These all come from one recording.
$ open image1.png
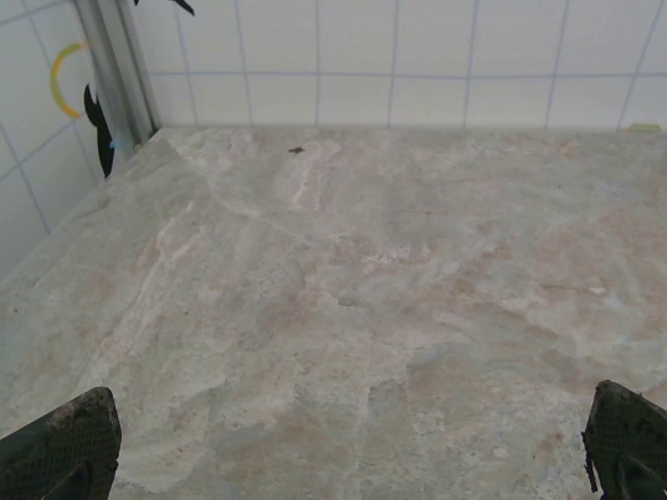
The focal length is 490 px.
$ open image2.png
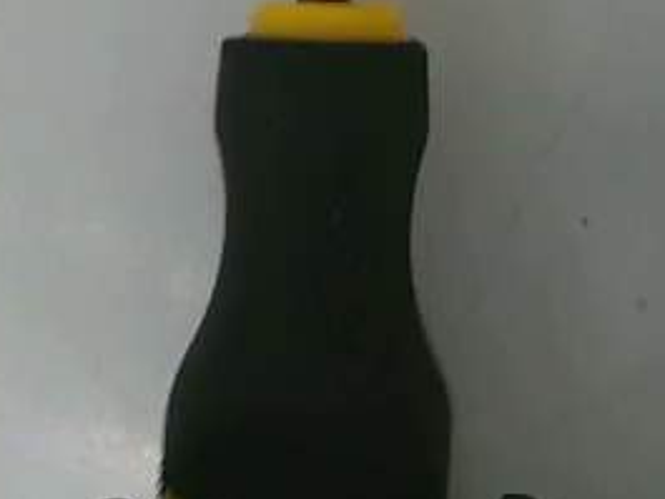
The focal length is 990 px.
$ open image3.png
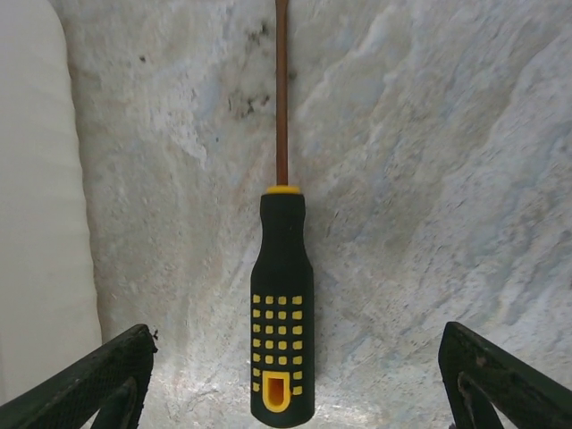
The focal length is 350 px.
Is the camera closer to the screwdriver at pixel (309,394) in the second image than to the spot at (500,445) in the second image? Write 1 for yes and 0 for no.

1

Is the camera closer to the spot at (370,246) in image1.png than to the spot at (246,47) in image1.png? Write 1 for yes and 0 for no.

1

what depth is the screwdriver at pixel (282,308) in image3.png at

Approximately 13.1 centimeters.

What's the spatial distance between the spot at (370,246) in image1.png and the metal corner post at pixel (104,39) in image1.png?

Approximately 33.6 centimeters.

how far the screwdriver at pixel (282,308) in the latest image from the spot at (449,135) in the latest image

Approximately 9.7 centimeters.

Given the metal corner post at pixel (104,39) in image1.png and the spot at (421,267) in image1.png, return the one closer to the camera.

The spot at (421,267) in image1.png.

